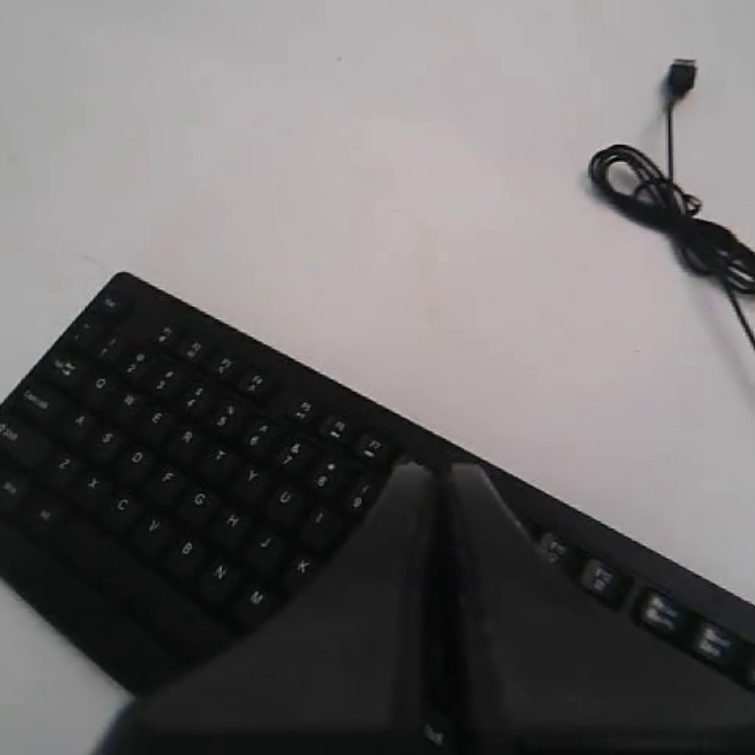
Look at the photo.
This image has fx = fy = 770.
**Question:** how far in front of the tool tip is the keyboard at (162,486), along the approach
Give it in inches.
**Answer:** Approx. 7.6 in.

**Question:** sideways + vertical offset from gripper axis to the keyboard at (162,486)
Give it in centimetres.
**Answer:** It's 11.2 cm to the left and 10.0 cm down in the gripper's frame.

